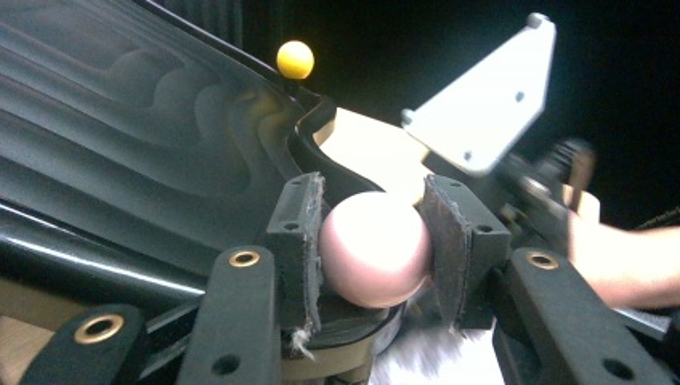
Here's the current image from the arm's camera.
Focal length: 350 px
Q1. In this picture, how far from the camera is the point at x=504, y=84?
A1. 5.7 in

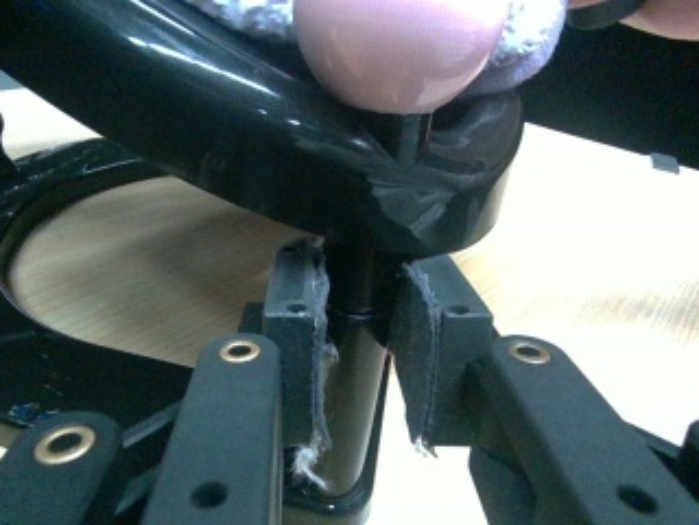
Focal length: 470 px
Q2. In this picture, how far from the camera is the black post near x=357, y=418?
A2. 4.3 in

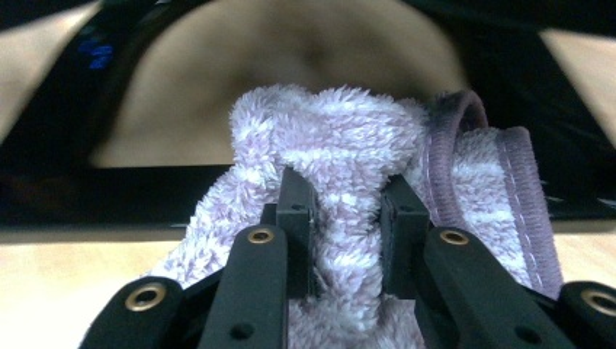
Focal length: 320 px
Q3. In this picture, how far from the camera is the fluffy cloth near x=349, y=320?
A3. 3.1 in

